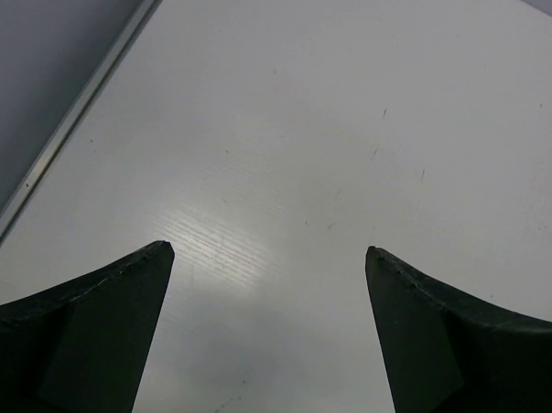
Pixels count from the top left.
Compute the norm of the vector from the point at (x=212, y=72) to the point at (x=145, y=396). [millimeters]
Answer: 348 millimeters.
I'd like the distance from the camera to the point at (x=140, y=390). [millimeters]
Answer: 337 millimeters.
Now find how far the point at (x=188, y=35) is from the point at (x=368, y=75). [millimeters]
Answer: 222 millimeters.
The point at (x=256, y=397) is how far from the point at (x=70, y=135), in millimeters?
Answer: 332 millimeters.
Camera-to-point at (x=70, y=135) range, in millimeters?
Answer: 382 millimeters.
